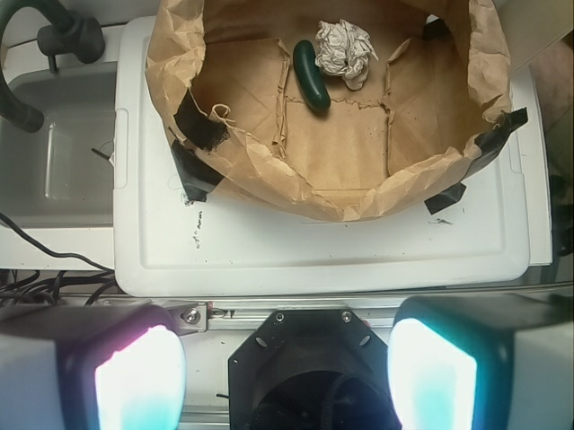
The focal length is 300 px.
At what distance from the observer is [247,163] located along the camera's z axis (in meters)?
0.169

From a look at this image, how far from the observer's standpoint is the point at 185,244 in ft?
0.931

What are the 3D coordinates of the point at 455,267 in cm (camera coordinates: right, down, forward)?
(16.4, 5.0, 28.7)

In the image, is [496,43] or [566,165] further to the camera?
[566,165]

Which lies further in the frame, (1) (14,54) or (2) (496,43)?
(1) (14,54)

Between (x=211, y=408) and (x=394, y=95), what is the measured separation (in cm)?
35.8

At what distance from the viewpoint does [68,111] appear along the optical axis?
33.1 centimetres

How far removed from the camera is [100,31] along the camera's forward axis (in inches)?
12.01

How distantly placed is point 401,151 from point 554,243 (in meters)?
0.195

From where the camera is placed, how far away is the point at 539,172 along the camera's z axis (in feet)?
0.982

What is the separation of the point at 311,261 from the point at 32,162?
13.79 inches

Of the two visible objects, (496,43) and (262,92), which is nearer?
(496,43)

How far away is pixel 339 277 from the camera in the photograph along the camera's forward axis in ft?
0.931

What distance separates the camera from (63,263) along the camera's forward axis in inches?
11.44

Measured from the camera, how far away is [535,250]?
11.50 inches

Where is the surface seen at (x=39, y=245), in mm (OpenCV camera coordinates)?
(-267, 33, 292)

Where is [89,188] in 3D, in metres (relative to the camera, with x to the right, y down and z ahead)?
(-0.230, -0.032, 0.328)

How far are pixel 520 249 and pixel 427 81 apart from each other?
0.192 metres

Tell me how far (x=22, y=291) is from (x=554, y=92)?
0.637 metres

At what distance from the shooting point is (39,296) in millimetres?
292

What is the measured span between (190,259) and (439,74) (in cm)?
30.3
